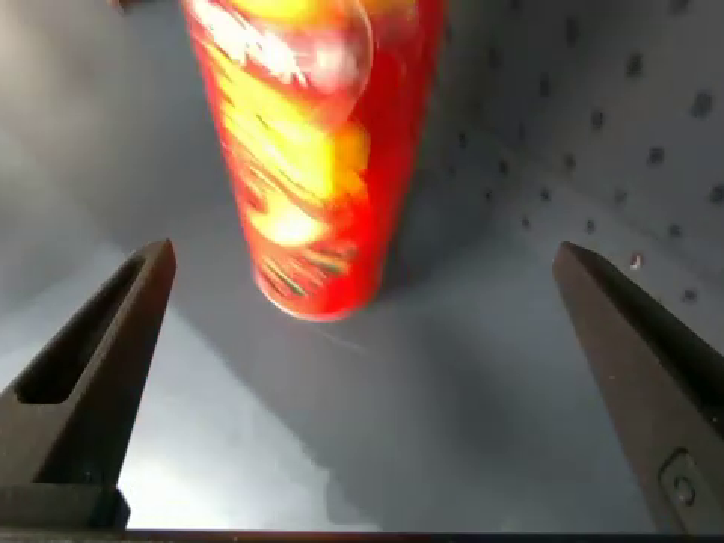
What's the straight distance from pixel (172,504) over to pixel (121,85), in centimetres? Tell me briefly. approx 25.9 centimeters
Check whether the distance from the camera to pixel (335,300) exceeds 40 centimeters. (yes/no) no
Please report the distance between the lens and pixel (68,92). (in centimetres) Tell me briefly. Around 30.7 centimeters.
Please tell me whether pixel (42,97) or pixel (696,168) is farther from the camera. Tell me briefly. Looks like pixel (42,97).
Hey, which is nearer the camera, pixel (172,504) or pixel (720,160)? Answer in a sentence. The nearer one is pixel (720,160).
